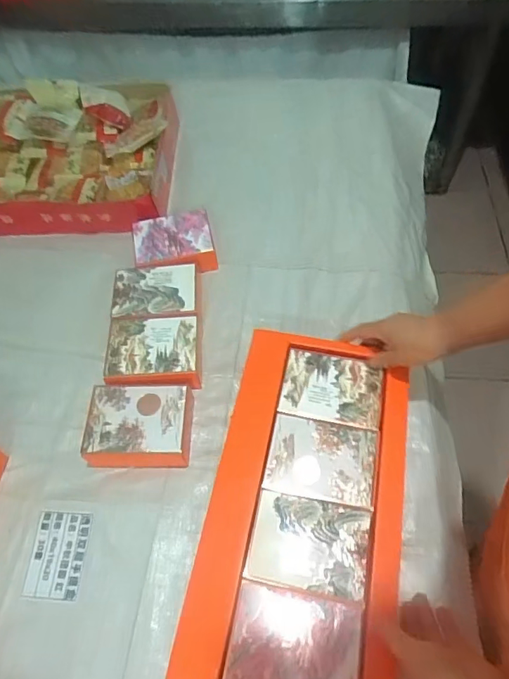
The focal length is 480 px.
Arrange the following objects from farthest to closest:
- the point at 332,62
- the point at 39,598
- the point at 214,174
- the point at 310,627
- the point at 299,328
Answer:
the point at 332,62, the point at 214,174, the point at 299,328, the point at 39,598, the point at 310,627

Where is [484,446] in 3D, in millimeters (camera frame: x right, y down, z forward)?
(650, 302, 1352)

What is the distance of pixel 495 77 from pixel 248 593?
5.750 feet

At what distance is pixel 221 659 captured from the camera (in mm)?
456

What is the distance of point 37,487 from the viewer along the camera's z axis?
1.964 feet

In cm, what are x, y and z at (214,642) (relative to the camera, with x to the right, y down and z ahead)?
(-4.0, 29.6, 46.4)

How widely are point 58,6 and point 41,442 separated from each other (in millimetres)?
1018

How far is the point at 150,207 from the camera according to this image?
2.539 ft

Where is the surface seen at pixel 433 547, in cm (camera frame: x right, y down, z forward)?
(20.7, 24.1, 55.3)

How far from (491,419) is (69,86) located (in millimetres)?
1325

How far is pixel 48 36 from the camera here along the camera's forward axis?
3.945ft

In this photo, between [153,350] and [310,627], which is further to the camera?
[153,350]

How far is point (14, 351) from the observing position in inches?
28.00

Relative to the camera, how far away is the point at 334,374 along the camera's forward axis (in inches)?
24.67

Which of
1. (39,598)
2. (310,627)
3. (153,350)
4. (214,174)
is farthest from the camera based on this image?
(214,174)

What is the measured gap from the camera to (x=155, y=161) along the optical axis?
84.4 cm

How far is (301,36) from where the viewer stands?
121.2 cm

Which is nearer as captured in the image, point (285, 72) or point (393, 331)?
point (393, 331)

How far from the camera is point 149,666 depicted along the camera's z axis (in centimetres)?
50.2

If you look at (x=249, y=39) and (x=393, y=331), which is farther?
(x=249, y=39)

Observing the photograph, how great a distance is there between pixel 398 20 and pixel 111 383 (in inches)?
45.24

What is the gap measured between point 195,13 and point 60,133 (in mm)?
510

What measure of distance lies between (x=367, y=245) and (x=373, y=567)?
1.740 feet
